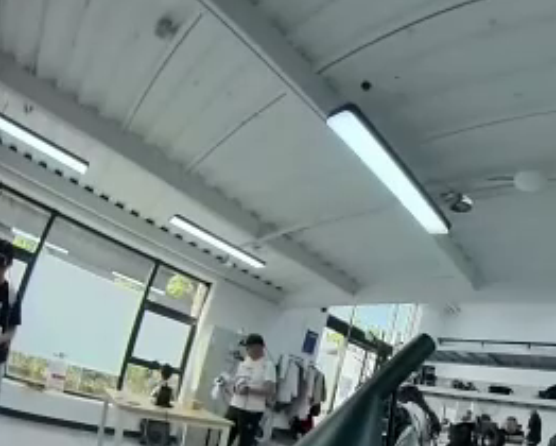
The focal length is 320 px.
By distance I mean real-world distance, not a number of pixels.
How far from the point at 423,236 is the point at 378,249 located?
52.8 cm

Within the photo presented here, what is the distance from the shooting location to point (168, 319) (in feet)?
13.688

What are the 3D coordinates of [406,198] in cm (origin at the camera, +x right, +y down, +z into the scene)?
(68.7, -16.7, 179.1)

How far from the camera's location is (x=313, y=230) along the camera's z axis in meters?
3.136

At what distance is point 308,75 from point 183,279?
10.765 feet

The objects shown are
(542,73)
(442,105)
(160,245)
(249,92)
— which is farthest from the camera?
(160,245)

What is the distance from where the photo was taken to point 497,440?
116.3cm

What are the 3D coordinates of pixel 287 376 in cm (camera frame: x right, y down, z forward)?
(0.8, 207.4, 432.7)

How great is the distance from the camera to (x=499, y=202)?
5.990ft

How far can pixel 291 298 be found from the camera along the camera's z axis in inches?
177.31

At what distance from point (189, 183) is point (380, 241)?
5.526 ft

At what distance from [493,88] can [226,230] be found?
9.240 feet

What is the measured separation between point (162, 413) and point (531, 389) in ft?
8.779

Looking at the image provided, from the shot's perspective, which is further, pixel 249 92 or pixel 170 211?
pixel 170 211

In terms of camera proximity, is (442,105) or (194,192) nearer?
(442,105)

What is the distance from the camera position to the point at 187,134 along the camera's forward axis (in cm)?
262.2

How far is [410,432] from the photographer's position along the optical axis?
3.717 ft

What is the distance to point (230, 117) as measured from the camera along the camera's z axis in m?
2.325

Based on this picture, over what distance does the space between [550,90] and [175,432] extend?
14.267 ft

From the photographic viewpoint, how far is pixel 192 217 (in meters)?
3.684

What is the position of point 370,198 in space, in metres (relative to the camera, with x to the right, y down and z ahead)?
(0.651, -0.200, 2.437)

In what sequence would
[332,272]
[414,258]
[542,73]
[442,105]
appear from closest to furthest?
1. [542,73]
2. [442,105]
3. [414,258]
4. [332,272]

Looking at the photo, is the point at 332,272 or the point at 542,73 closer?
the point at 542,73
